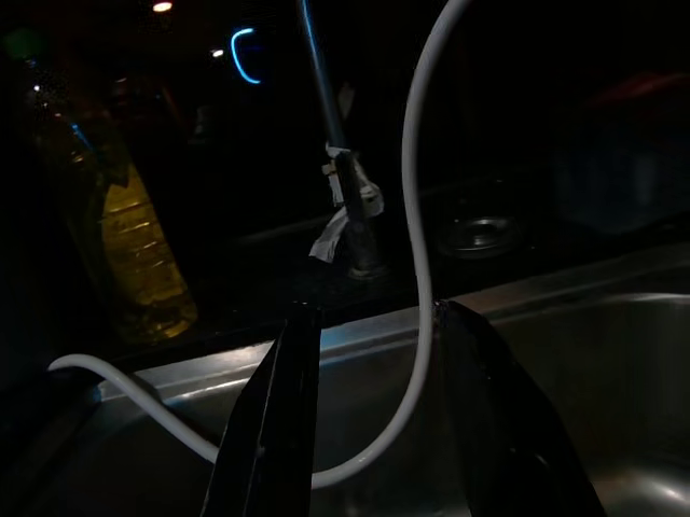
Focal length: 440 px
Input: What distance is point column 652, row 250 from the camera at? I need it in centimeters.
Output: 34.3 centimeters or so.
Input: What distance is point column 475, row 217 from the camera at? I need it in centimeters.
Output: 42.2 centimeters or so.
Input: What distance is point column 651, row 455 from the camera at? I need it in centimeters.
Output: 35.1 centimeters or so.
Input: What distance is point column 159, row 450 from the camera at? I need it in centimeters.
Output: 34.4 centimeters or so.
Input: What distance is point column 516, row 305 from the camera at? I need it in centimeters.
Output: 34.5 centimeters or so.
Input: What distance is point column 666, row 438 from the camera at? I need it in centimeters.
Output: 34.2 centimeters or so.
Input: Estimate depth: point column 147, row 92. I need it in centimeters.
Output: The camera is 39.8 centimeters from point column 147, row 92.
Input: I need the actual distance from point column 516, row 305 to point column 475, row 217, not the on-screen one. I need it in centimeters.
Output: I get 10.8 centimeters.
